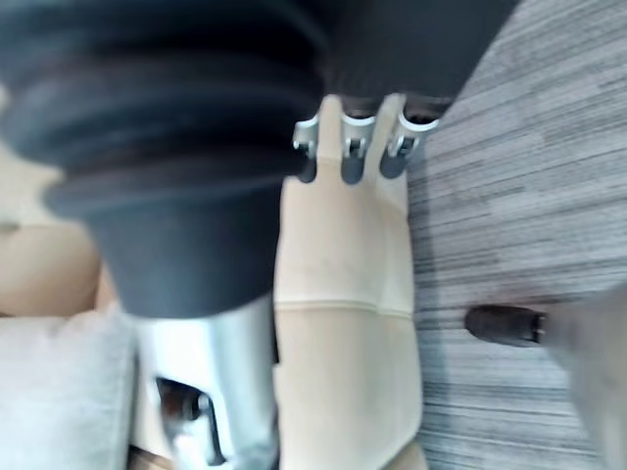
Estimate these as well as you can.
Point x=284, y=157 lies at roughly 6.1 centimeters from the camera.
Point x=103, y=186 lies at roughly 5.5 centimeters from the camera.
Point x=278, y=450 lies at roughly 8.8 centimeters from the camera.
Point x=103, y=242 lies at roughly 6.4 centimeters from the camera.
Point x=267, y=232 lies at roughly 6.5 centimeters from the camera.
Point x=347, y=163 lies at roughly 15.8 centimeters from the camera.
